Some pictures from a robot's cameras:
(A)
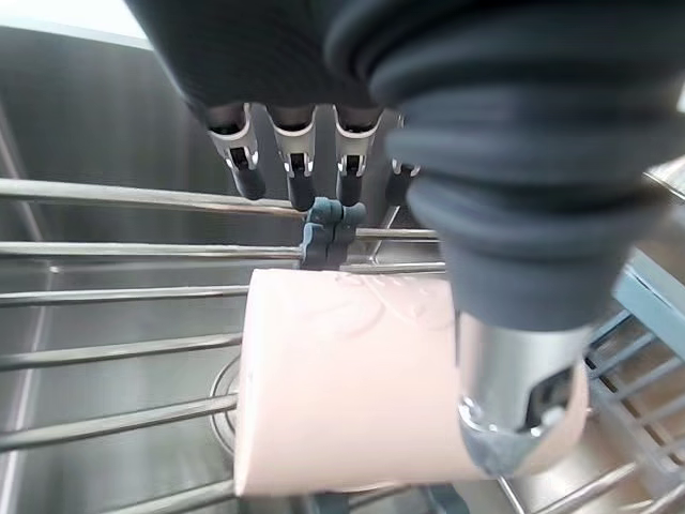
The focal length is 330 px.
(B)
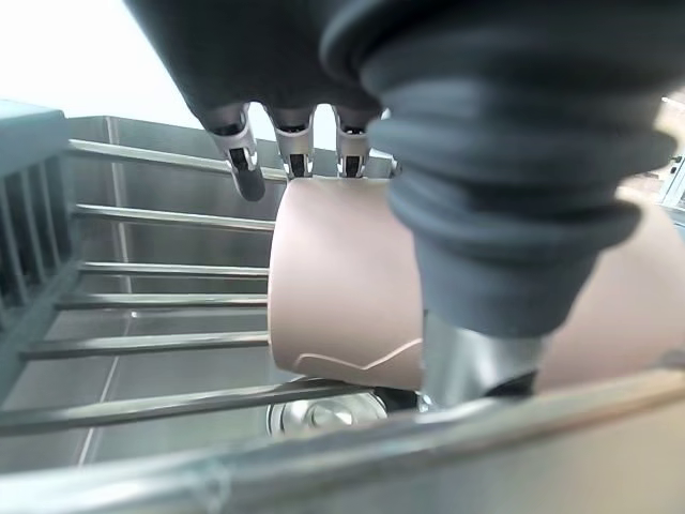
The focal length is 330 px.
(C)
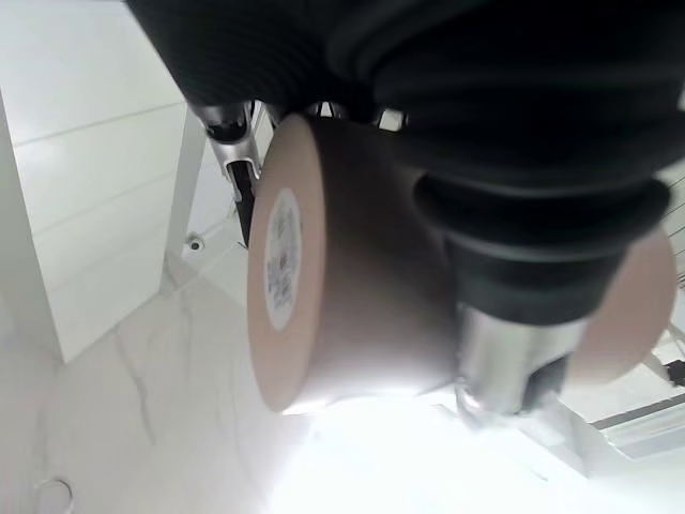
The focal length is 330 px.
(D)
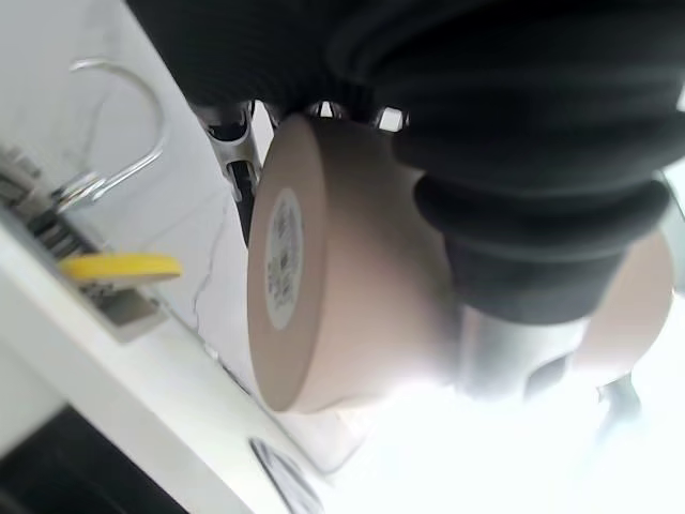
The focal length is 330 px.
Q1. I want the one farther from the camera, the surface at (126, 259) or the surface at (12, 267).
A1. surface at (126, 259)

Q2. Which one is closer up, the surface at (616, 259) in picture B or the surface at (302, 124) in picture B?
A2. surface at (616, 259) in picture B

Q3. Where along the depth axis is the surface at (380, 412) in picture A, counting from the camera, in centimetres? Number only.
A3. 10.2

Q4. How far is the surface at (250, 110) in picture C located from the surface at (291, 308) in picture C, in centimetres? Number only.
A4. 7.9

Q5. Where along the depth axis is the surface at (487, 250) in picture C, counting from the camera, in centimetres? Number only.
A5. 6.1

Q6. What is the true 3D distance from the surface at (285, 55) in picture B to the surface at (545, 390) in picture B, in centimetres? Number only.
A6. 9.7

